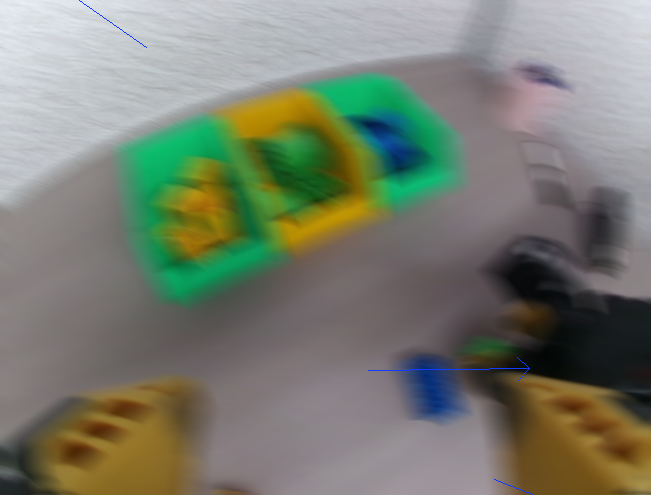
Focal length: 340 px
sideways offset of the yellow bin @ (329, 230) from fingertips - 1 cm left
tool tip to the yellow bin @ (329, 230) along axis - 25 cm
